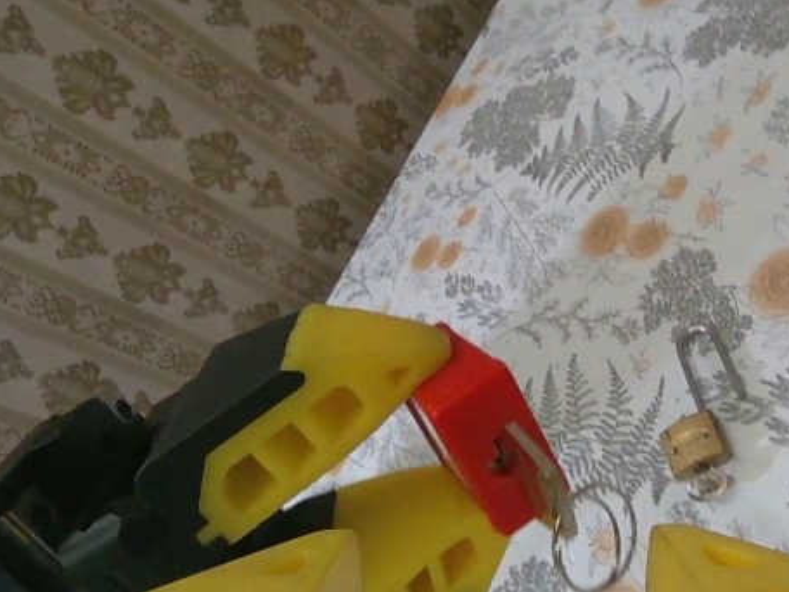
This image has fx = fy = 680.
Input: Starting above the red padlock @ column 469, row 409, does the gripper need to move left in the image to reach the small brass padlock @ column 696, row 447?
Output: no
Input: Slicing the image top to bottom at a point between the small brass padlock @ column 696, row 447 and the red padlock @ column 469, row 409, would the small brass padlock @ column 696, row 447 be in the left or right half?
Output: right
